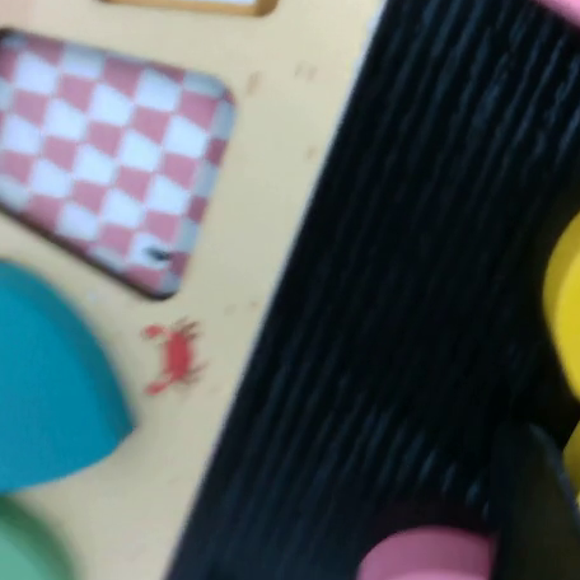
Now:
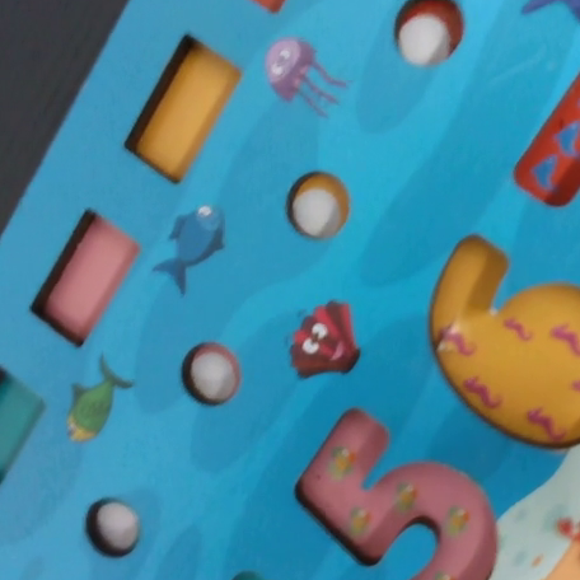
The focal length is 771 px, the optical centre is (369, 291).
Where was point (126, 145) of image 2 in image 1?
out of view
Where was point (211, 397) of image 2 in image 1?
out of view
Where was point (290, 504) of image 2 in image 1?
out of view
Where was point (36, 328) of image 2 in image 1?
out of view
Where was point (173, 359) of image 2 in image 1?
out of view
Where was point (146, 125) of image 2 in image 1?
out of view
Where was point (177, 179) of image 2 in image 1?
out of view
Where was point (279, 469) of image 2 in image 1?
out of view
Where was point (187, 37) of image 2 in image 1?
out of view
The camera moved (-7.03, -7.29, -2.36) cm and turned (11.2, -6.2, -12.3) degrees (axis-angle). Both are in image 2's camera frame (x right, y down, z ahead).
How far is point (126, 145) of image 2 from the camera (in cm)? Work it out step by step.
In image 1: out of view, so can't triangulate
Depth by eye ~ 14.9 cm
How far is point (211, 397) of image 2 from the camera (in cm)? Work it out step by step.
In image 1: out of view, so can't triangulate
Depth by eye ~ 14.8 cm
